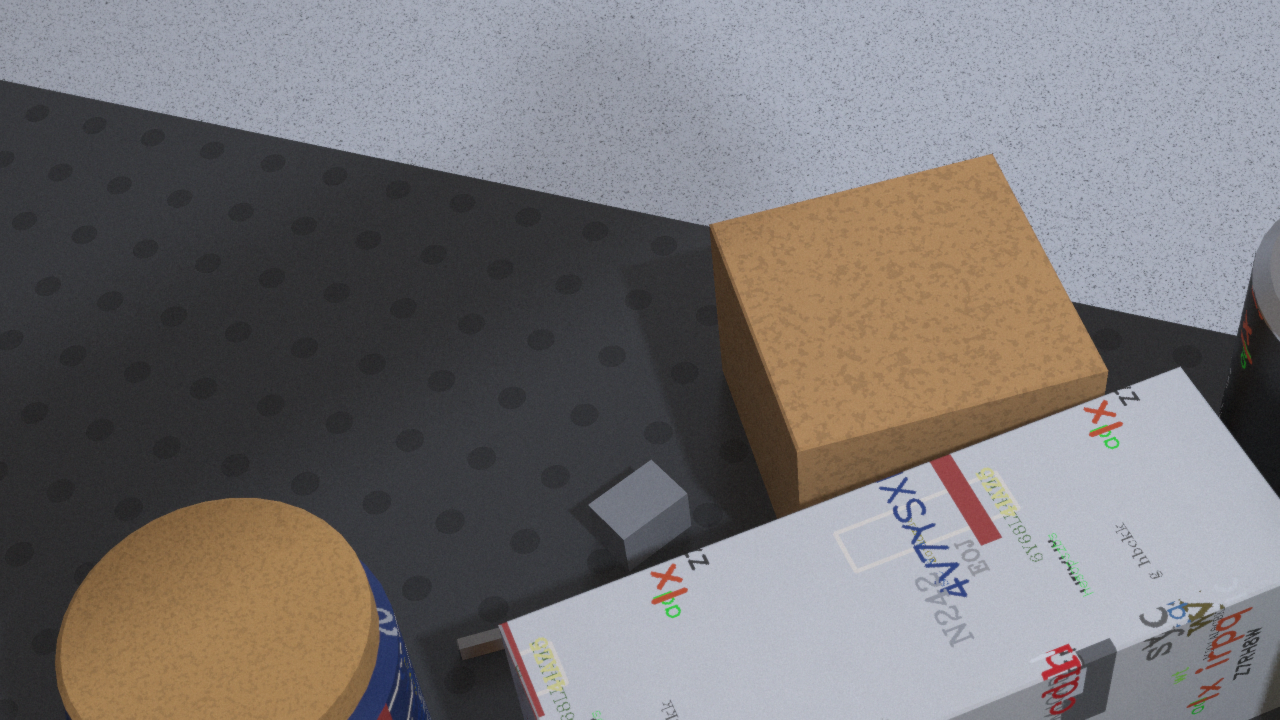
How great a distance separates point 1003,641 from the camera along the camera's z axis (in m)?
0.505

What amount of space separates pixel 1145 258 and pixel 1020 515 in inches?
43.86

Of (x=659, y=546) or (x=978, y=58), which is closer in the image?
(x=659, y=546)

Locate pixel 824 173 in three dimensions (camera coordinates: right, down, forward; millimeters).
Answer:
(158, -160, 1684)

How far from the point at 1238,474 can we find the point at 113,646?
29.9 centimetres

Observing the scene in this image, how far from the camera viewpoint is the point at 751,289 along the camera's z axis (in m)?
0.590

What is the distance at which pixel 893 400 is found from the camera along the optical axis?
0.559 meters

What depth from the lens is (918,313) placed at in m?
0.578

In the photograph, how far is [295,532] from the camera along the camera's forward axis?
0.508 meters

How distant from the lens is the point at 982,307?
1.895ft

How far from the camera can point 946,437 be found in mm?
564

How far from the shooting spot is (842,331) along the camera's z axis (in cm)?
57.7

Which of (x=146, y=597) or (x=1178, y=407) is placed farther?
(x=1178, y=407)

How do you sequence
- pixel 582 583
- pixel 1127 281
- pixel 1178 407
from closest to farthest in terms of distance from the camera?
pixel 1178 407, pixel 582 583, pixel 1127 281

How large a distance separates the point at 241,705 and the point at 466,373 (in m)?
0.217

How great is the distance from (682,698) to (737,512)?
0.133 m

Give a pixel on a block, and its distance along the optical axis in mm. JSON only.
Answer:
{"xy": [640, 515], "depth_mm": 610}

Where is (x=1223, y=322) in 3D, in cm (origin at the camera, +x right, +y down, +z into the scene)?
(45.8, -2.9, 154.4)
